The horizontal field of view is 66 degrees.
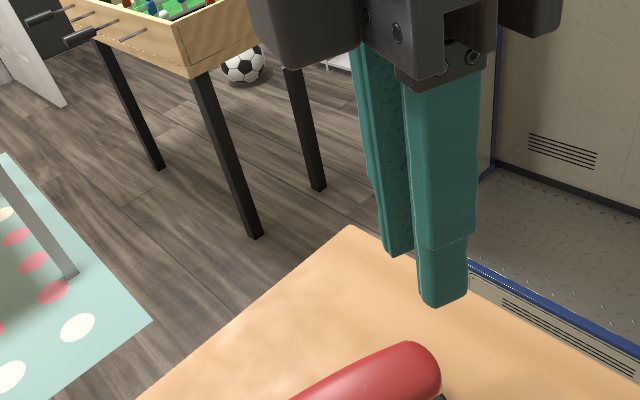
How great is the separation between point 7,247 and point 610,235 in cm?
186.2

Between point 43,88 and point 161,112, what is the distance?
30.25 inches

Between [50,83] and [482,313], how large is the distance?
269.1cm

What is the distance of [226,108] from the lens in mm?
2238

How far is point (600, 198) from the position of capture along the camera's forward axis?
45.51 inches

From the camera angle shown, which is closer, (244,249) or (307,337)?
(307,337)

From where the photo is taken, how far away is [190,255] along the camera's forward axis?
152.6 cm

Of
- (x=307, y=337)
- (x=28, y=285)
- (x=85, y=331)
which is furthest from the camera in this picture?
(x=28, y=285)

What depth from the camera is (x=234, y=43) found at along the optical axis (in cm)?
117.6

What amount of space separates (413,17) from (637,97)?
1065mm

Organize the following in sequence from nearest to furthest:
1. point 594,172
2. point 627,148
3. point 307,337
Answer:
point 307,337 → point 627,148 → point 594,172

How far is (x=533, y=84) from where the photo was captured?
1.108 metres

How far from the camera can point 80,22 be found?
4.931 ft

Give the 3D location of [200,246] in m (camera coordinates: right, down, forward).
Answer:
(-0.378, 0.147, 1.550)

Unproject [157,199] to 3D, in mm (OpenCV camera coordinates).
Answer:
(-593, -2, 1788)

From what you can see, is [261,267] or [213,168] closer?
[261,267]

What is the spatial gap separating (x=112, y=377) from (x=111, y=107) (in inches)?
64.02

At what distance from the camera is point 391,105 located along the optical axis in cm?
17.0

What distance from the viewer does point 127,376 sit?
1227 millimetres

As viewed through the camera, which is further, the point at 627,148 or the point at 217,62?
the point at 217,62

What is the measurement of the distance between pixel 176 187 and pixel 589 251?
4.470 ft

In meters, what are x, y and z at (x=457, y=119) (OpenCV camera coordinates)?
(0.038, -0.022, 0.136)

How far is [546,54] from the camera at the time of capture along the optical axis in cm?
104.7
